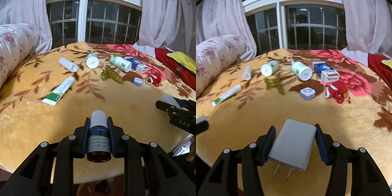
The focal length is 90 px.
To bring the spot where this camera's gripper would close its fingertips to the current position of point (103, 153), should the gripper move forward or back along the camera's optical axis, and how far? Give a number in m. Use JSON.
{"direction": "back", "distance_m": 0.059}

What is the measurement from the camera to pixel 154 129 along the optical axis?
0.472ft

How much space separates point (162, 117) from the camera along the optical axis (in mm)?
165

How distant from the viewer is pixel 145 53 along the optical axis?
56.5 centimetres

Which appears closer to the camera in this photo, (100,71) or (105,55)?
(100,71)

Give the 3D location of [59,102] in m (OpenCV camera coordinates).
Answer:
(-0.084, 0.010, 0.190)

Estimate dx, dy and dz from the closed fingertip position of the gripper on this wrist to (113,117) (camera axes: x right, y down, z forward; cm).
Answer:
(2.8, 0.1, 3.6)

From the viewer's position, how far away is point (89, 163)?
4.21 inches

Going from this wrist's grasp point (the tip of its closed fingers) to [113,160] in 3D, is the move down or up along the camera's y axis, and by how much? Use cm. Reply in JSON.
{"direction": "down", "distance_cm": 5.7}

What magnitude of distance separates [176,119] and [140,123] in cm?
6.9

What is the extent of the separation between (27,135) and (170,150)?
266 millimetres

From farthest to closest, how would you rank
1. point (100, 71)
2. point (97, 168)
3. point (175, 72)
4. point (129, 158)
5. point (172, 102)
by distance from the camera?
point (175, 72)
point (100, 71)
point (172, 102)
point (97, 168)
point (129, 158)

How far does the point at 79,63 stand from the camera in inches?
14.46

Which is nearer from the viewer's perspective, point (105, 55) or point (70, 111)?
point (70, 111)

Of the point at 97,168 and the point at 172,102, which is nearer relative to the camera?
the point at 97,168

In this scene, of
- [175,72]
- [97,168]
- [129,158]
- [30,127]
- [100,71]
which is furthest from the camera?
[175,72]

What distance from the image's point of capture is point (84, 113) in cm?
17.1

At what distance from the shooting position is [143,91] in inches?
10.75

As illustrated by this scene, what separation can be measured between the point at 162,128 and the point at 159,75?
0.745ft

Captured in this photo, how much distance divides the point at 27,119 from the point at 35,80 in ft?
0.559

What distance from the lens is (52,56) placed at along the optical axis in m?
0.425

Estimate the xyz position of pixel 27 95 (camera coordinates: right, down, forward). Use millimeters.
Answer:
(-191, -6, 200)

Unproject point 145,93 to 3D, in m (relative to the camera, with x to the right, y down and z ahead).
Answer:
(0.146, -0.013, 0.260)

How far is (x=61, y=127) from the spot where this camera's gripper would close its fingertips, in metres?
0.068

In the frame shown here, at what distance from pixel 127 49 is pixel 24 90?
671 millimetres

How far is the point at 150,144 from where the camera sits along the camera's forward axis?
2.48 inches

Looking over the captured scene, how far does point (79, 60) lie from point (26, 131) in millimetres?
363
